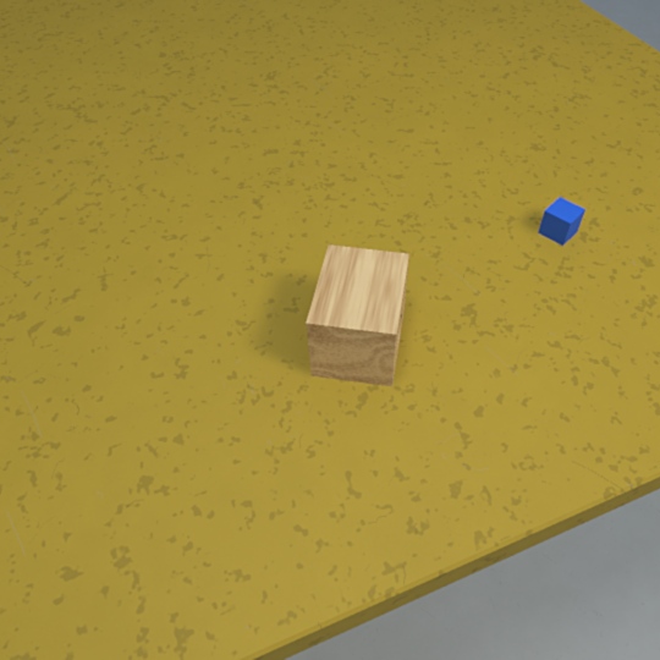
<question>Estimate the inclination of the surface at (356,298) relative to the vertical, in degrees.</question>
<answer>90</answer>
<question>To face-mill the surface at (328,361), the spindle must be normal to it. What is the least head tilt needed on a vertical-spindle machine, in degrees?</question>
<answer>90</answer>
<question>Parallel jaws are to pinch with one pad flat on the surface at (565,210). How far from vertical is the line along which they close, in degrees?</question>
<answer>0</answer>
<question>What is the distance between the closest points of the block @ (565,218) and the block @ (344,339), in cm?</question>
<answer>13.6</answer>
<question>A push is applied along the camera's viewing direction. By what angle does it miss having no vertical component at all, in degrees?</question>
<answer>50</answer>
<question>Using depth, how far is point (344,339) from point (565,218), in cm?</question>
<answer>21.1</answer>
